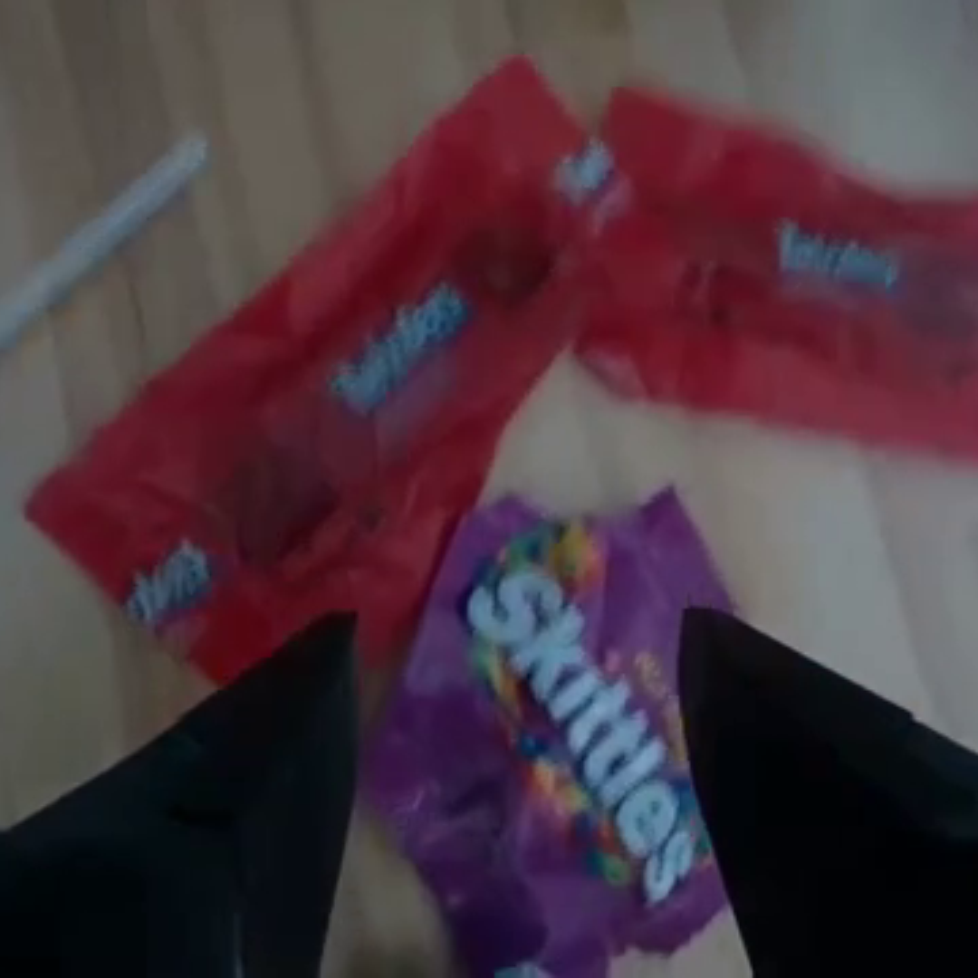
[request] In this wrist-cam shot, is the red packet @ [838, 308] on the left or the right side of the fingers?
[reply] right
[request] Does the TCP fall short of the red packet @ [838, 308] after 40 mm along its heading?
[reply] Yes.
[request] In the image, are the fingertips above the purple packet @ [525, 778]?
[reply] Yes.
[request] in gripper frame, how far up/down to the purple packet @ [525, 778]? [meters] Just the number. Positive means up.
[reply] -0.033
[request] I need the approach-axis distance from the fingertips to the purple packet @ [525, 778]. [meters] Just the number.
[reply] 0.017
